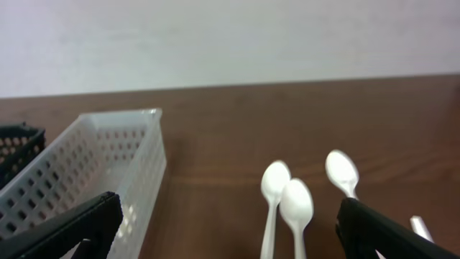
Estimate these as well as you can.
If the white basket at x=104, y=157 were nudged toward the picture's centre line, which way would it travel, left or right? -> right
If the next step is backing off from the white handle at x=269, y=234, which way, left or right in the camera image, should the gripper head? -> left
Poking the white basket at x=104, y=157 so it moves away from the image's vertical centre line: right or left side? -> right
